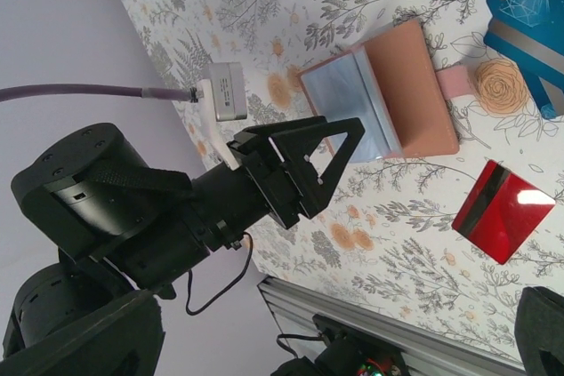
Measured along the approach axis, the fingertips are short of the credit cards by 19 centimetres.
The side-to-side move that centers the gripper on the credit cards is 12 centimetres right.
